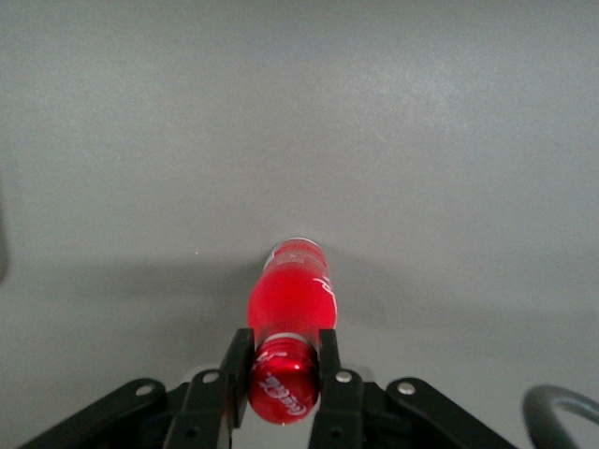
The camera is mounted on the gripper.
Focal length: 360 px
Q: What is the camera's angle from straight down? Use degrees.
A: 6
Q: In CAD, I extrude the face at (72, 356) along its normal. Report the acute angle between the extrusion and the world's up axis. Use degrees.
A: 0
